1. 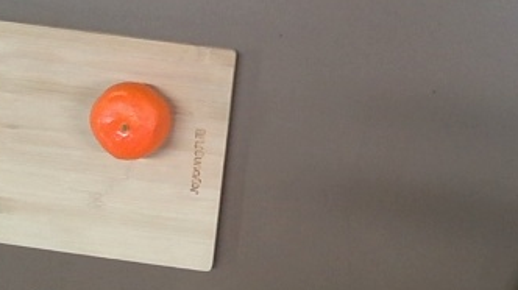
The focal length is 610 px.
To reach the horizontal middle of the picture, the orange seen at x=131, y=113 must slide right.
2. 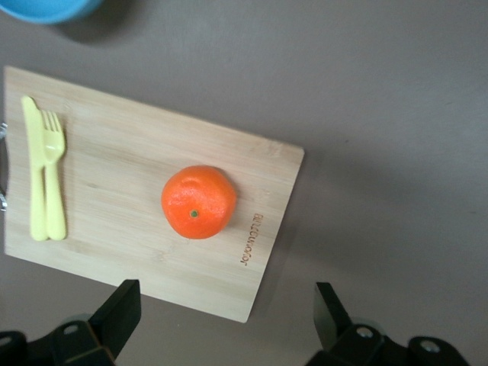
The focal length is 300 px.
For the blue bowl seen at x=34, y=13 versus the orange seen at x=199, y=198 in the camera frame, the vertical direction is up.
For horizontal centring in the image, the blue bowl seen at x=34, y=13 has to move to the right.
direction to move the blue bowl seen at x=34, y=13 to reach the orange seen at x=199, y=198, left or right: right
